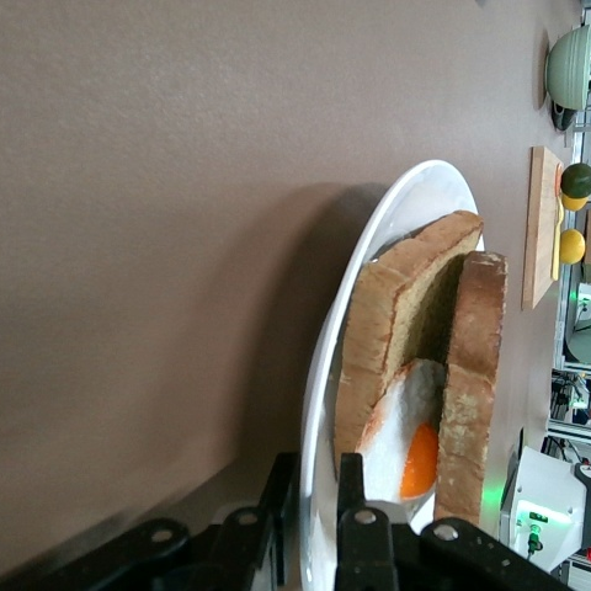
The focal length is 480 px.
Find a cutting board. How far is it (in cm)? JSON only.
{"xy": [541, 265], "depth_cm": 75.3}
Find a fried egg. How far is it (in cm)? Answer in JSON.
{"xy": [399, 442], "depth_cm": 19.2}
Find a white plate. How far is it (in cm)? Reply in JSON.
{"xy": [432, 191], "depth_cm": 21.6}
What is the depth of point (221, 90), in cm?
13.4
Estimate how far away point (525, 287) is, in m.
0.71
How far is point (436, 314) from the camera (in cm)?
20.4
